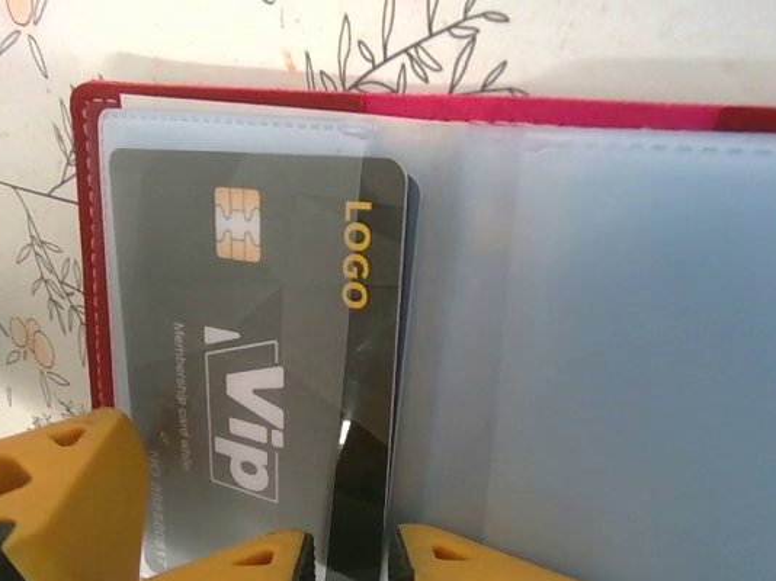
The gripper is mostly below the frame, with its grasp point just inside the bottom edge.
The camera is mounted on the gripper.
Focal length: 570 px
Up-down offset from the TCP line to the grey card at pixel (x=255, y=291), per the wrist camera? 4 centimetres up
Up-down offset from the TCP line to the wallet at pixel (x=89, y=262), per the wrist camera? 4 centimetres up
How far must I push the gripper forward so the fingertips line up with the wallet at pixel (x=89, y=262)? approximately 5 centimetres
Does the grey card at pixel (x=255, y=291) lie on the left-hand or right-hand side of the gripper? left
